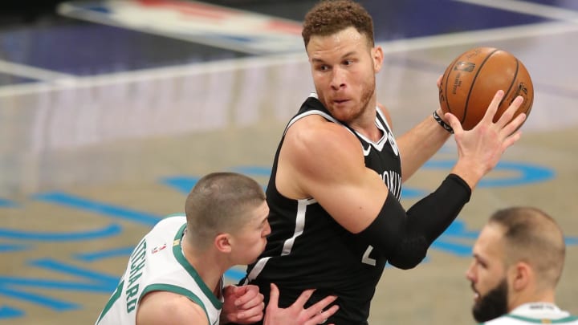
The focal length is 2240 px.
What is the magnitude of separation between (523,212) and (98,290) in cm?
795

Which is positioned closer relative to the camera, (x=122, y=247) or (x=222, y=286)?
(x=222, y=286)

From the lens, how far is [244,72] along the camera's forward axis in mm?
24234

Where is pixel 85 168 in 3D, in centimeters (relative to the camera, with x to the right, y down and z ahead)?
(-179, 5, 1970)

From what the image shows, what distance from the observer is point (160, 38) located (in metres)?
26.3

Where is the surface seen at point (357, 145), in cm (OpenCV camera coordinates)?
(28, -7, 916)

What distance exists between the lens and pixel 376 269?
9625mm

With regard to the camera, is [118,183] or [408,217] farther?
[118,183]

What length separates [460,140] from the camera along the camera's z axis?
29.8 feet

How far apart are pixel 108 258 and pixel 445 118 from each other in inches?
272

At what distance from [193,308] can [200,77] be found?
50.5ft

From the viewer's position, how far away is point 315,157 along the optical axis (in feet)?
29.3

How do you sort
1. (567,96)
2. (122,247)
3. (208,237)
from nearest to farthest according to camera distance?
(208,237) < (122,247) < (567,96)

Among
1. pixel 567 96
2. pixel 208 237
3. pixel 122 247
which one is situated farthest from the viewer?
pixel 567 96

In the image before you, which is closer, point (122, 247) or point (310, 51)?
point (310, 51)

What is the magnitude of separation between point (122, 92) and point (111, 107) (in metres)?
0.79

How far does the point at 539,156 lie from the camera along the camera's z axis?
65.5 feet

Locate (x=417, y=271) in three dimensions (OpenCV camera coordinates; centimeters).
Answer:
(93, 79, 1612)

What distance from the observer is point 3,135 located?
2114 centimetres

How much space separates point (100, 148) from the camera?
20.5 metres

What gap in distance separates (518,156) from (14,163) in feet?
14.8

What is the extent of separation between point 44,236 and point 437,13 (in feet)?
38.5

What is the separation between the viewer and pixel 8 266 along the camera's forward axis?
1628 centimetres
